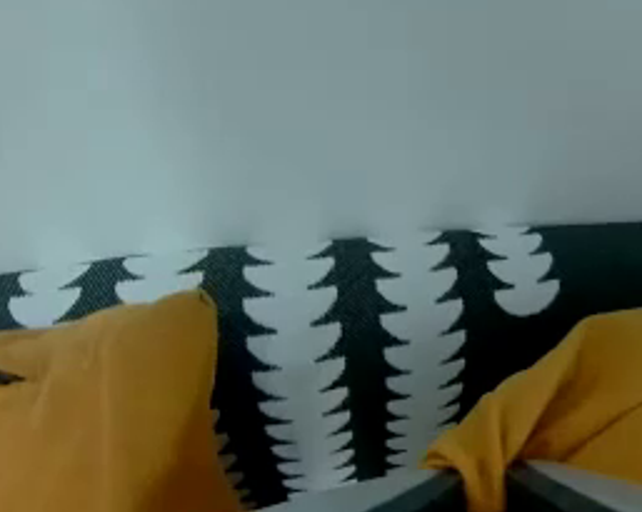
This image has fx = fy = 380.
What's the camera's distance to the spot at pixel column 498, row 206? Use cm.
Its depth is about 21 centimeters.

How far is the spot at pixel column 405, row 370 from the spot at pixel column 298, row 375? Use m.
About 0.06 meters, straight-line.

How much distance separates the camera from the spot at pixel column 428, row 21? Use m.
0.14 meters or so.

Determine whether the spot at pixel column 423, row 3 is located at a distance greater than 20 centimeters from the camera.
no

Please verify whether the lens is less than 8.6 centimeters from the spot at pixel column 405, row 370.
no

